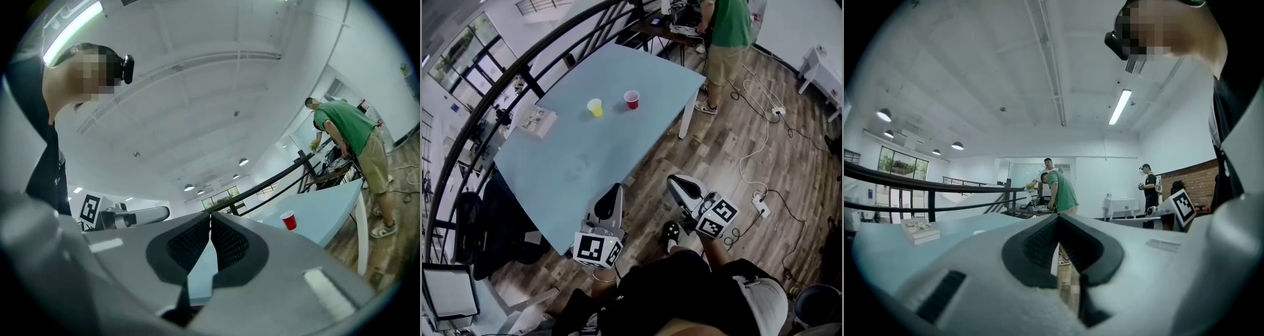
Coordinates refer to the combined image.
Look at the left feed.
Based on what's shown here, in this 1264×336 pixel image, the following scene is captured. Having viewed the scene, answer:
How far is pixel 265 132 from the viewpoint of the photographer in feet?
13.514

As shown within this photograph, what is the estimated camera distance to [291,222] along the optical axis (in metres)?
0.371

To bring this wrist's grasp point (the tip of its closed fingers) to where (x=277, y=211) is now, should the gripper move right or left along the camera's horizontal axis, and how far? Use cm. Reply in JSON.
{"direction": "right", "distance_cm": 58.9}

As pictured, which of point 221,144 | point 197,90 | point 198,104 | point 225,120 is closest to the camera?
point 197,90

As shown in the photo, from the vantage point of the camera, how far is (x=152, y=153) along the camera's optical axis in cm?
363.7

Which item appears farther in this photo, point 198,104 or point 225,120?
point 225,120

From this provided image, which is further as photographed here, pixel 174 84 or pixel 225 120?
pixel 225 120

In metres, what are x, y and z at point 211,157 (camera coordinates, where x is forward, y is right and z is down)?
(5.673, -0.003, -0.341)

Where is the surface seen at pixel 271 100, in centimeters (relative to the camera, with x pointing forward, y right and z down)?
(289.8, 217.4, -229.7)

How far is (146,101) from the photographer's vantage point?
1.943 meters

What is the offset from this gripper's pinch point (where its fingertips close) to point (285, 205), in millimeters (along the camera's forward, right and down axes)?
(653, 696, 332)

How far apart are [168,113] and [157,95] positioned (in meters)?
0.619

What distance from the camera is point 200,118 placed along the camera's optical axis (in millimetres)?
3145

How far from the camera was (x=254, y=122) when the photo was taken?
4398 mm

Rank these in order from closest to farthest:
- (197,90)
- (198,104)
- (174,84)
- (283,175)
(283,175) → (174,84) → (197,90) → (198,104)

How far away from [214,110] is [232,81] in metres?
1.055

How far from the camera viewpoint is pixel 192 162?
5.314 meters

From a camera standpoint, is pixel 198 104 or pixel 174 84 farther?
pixel 198 104

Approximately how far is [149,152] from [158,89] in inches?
96.68

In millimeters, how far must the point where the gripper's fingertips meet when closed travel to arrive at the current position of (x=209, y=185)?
7371

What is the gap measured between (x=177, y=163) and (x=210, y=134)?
2.271 meters

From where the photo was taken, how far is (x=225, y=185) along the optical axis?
734.4 cm

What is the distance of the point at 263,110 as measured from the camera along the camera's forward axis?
11.558 ft

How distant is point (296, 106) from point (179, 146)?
14.106 feet

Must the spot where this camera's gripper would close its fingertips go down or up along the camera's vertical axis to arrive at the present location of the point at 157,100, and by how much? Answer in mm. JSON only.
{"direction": "up", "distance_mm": 1633}

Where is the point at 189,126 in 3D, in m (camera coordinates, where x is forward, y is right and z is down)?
(3.259, -0.747, -1.289)

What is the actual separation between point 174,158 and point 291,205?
452.4 centimetres
